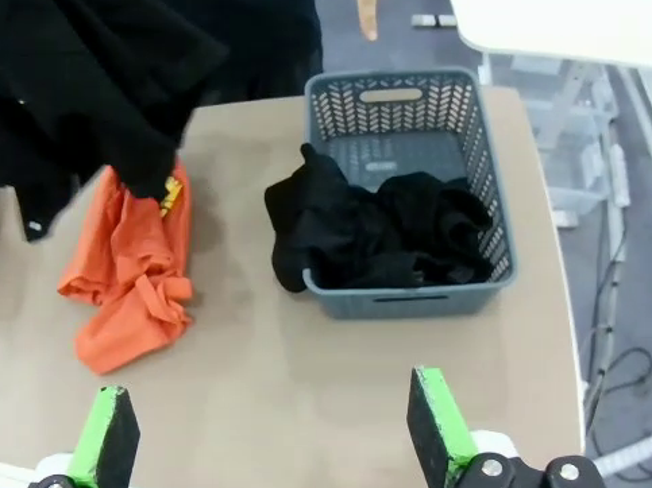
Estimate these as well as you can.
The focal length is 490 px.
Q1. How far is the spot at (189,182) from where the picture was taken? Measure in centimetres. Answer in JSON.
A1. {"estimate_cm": 72}

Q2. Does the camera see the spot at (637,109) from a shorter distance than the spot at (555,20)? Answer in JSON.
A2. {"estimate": false}

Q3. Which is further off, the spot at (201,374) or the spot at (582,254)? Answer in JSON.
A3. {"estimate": "spot at (582,254)"}

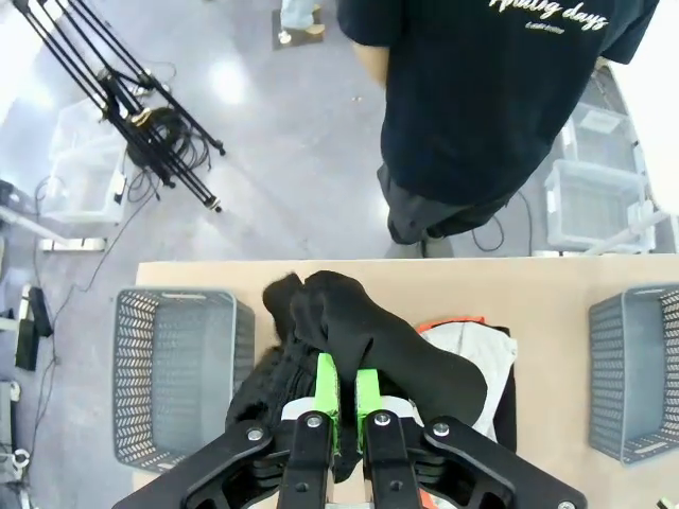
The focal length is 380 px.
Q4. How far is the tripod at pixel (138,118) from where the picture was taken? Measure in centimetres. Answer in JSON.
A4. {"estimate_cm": 105}

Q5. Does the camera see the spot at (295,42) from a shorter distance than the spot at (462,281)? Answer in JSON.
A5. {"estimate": false}

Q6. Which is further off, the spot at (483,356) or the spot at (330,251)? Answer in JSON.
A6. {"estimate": "spot at (330,251)"}

